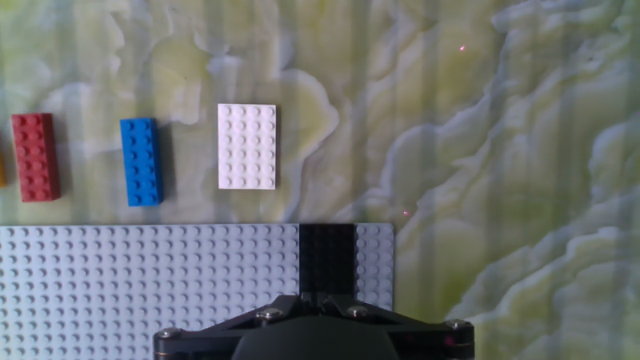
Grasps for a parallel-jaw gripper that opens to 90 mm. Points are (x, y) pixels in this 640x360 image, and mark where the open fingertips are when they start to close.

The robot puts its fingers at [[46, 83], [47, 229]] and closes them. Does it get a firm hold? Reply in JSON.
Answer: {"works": true}

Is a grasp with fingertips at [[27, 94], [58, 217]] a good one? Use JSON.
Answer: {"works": true}

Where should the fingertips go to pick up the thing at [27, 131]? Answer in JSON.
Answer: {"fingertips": [[1, 158], [74, 155]]}

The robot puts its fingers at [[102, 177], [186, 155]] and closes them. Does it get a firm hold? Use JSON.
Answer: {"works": true}

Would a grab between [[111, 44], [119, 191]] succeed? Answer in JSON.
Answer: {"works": false, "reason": "slips"}

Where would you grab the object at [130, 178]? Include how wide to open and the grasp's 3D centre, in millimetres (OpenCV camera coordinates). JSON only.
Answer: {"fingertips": [[107, 163], [180, 160]], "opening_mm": 40, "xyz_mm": [-100, -8, 252]}

